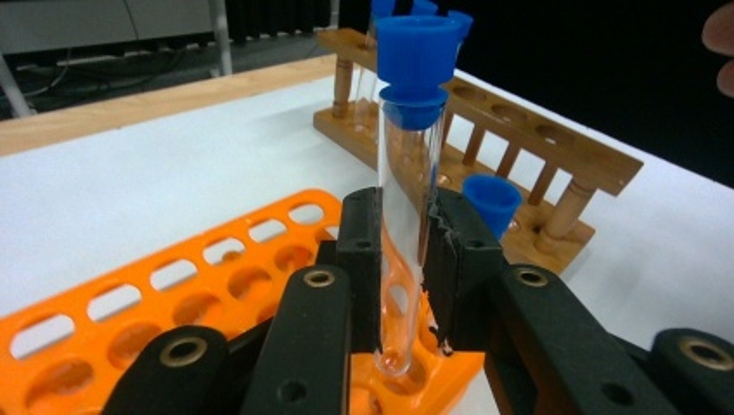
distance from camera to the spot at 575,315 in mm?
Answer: 61 mm
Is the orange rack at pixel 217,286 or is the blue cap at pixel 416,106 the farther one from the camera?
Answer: the orange rack
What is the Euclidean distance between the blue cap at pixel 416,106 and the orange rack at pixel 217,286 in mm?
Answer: 125 mm
